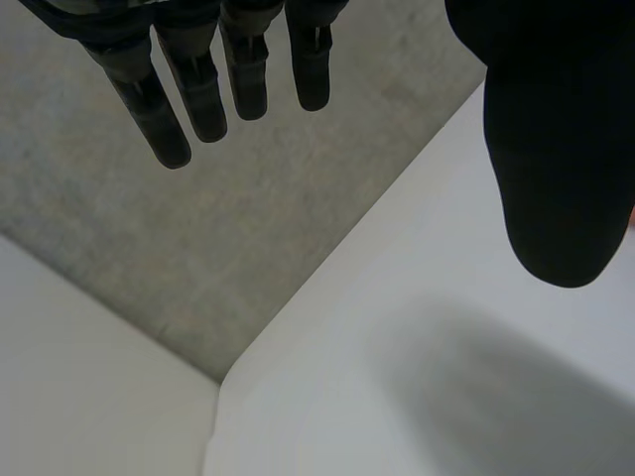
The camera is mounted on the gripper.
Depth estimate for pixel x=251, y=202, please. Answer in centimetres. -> Roughly 66 centimetres.
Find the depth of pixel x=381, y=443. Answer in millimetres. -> Roughly 280 millimetres.
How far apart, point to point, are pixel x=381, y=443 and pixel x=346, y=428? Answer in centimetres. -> Roughly 5 centimetres.
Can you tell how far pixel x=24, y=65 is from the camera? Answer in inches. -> Roughly 22 inches.
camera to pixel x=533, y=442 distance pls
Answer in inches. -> Roughly 8 inches.
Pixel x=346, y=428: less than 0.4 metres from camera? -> Yes.
